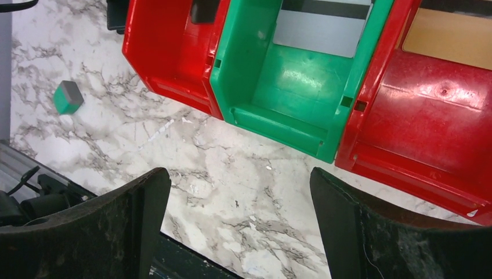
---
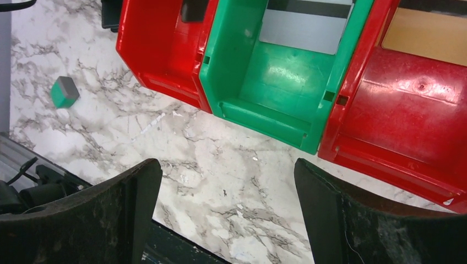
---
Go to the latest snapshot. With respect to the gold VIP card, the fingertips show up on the left side of the frame.
